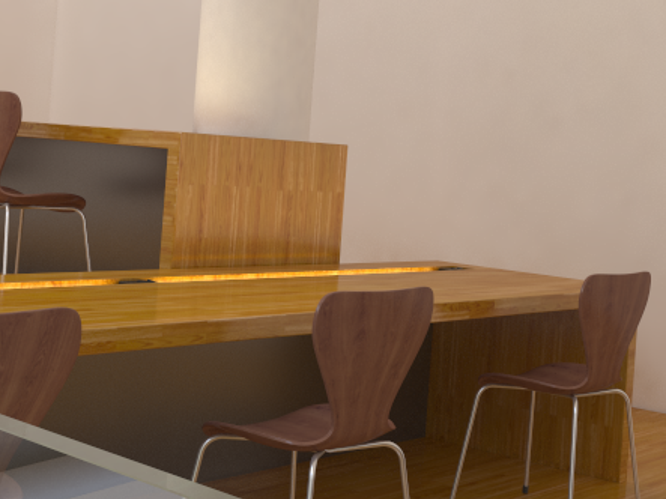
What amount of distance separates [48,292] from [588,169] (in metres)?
3.29

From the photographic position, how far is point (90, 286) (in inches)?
123

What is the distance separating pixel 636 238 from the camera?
559 cm

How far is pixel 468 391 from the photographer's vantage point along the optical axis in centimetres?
458

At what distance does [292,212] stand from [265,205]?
0.13 m

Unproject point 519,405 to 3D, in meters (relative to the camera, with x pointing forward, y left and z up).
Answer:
(4.46, -0.61, -0.50)

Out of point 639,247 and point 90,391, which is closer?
point 90,391

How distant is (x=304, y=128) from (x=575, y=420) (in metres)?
1.69

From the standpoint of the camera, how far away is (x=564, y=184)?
5787 millimetres

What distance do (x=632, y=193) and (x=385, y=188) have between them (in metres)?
1.26

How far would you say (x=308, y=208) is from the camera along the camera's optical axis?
4153 mm

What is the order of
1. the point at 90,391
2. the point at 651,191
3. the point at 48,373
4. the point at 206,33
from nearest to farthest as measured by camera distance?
the point at 48,373, the point at 90,391, the point at 206,33, the point at 651,191

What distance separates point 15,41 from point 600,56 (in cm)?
361

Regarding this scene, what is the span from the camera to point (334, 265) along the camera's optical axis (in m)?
4.19

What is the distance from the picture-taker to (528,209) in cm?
590

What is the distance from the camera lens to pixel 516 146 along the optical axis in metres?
5.93

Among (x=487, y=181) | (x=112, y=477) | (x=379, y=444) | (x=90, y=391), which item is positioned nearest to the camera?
(x=112, y=477)

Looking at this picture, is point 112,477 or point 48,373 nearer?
point 112,477

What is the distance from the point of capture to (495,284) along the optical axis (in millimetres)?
3952

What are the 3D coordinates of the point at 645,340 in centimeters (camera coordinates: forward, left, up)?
(557, -128, -37)

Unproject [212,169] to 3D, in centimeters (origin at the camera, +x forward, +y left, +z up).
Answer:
(379, 34, 23)

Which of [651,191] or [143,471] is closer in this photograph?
[143,471]

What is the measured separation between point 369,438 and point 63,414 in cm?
98
